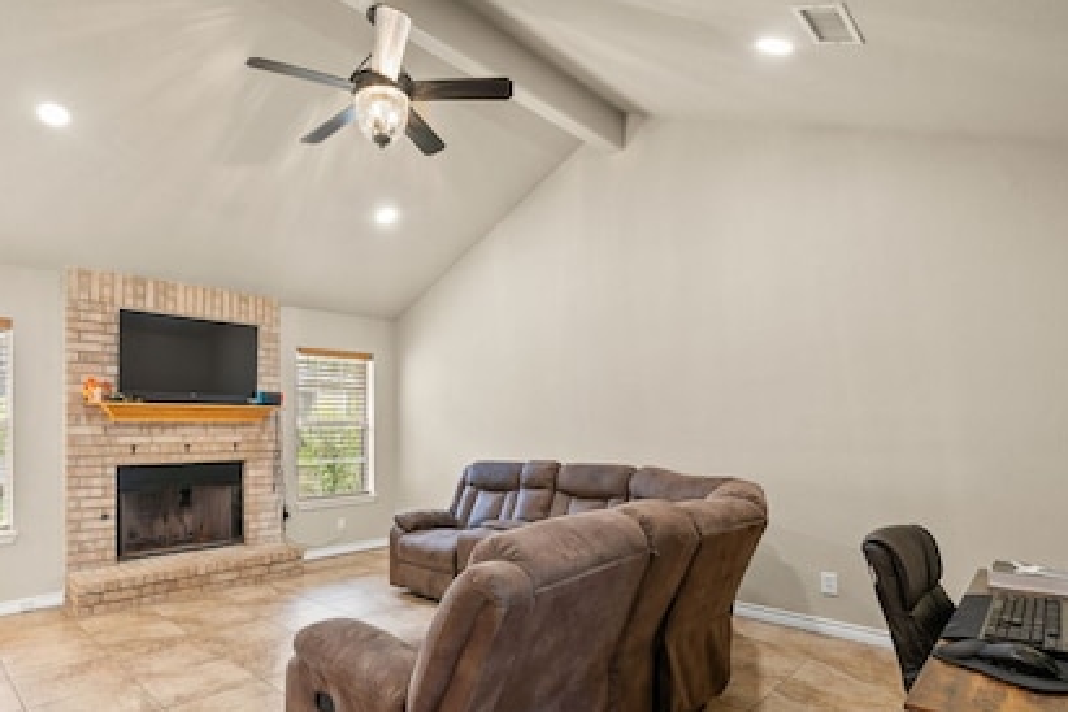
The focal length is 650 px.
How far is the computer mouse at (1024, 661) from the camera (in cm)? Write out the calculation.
Edge pixels: (979, 647), (1060, 671)
Real span ≈ 18.7 cm
Apparent span = sqrt((1060 - 979)^2 + (671 - 647)^2) = 84 px
Depth = focal length * real span / apparent span = 650 * 18.7 / 84 = 144.7 cm
